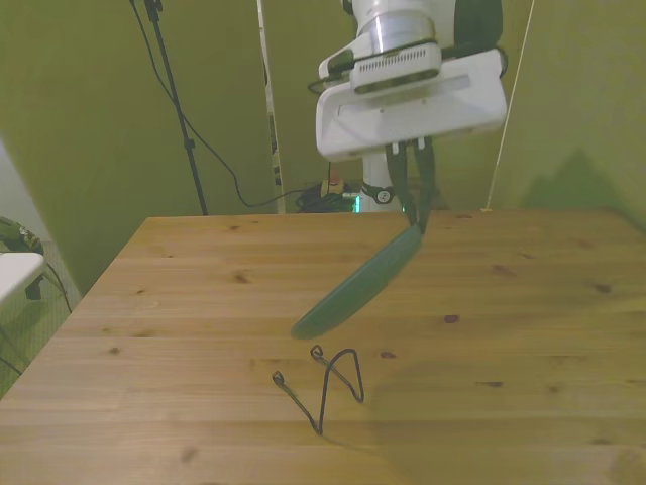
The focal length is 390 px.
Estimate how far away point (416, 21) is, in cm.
39.6
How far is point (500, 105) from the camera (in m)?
0.38
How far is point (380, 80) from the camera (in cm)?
41.9
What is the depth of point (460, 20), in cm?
46.5
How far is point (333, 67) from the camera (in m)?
0.43
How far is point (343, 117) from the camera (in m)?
0.43
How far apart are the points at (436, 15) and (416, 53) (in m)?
0.11
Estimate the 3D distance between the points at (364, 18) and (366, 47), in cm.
3.6
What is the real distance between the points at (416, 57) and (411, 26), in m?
0.03
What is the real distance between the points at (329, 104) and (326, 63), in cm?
4.4
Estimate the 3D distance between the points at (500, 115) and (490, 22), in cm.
15.1
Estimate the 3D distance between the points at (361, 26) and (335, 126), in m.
0.11
